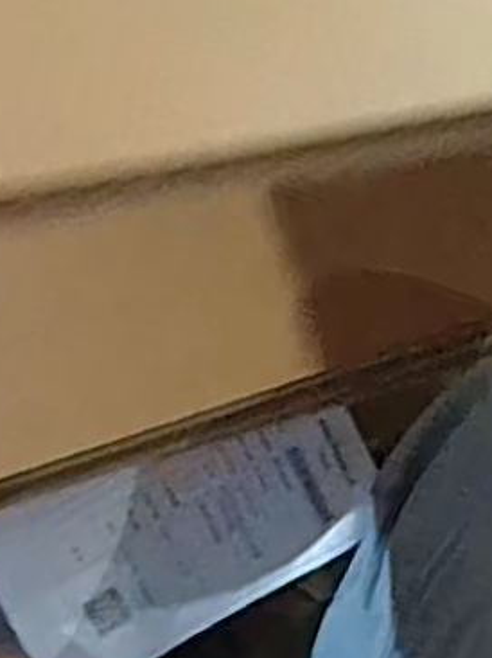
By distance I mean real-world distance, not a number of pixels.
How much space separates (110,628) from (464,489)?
21.2cm

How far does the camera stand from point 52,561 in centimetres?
54.4

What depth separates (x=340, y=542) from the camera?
57.5cm

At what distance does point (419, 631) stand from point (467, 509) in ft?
0.173

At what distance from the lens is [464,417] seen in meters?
0.466

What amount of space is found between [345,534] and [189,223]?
187 millimetres

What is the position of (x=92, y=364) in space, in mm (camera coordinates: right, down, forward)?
(-87, 20, 598)

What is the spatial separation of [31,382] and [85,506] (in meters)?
0.082

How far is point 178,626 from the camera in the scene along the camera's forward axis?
573 mm

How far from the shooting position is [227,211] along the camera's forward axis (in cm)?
58.7

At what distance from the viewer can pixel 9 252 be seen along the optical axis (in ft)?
1.811

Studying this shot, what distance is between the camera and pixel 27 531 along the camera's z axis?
1.768 feet

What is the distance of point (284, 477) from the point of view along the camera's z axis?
1.898ft

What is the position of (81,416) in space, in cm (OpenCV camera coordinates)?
(-9.3, 4.9, 60.2)

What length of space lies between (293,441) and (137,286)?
0.395 feet

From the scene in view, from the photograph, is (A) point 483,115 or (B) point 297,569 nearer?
(A) point 483,115

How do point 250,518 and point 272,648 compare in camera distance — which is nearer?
point 250,518

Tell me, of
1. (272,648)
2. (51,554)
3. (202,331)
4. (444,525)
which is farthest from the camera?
(272,648)

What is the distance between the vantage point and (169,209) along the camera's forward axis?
0.583 metres

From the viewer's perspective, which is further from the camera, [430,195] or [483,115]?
[430,195]

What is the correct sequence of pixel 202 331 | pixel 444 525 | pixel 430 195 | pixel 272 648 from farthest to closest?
pixel 430 195
pixel 272 648
pixel 202 331
pixel 444 525

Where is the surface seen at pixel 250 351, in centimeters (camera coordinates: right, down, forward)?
(0.2, 1.3, 61.5)

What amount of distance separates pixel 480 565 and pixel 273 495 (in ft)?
0.554
